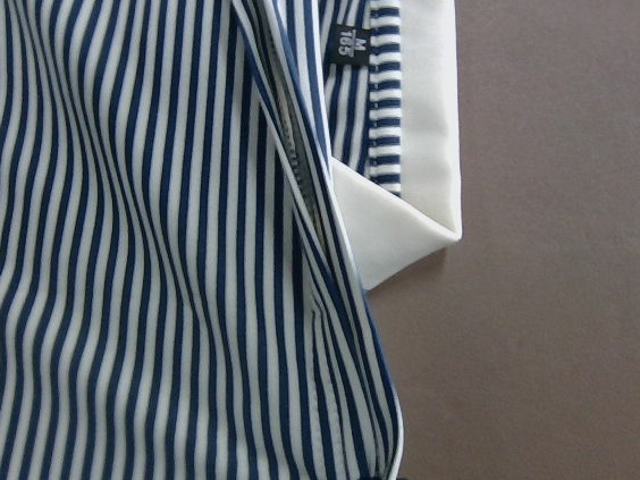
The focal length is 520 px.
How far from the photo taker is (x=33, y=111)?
18.8 centimetres

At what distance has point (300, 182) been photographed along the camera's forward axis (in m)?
0.168

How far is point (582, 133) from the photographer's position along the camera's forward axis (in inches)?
7.20

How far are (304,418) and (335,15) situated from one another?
0.139 metres

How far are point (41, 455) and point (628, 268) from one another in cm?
20.1

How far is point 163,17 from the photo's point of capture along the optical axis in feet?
0.606

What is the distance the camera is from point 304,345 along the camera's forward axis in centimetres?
16.7

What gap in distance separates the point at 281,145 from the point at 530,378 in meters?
0.111

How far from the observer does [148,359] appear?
0.173 m

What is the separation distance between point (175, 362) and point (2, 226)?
0.251ft

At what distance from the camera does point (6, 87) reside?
0.628ft

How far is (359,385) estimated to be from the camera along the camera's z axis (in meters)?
0.161

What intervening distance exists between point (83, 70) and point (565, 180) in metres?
0.171

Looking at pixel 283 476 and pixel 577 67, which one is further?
pixel 577 67

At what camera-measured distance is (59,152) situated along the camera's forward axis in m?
0.185

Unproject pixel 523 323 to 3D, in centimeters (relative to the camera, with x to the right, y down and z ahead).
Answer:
(6.8, 2.8, 17.3)

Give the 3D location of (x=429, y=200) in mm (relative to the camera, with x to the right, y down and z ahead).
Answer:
(36, -13, 172)

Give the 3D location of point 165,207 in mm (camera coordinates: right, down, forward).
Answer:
(-50, -11, 172)

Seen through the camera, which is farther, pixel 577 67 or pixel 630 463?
pixel 577 67

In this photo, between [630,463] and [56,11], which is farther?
[56,11]

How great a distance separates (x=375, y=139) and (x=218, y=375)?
9.4 centimetres
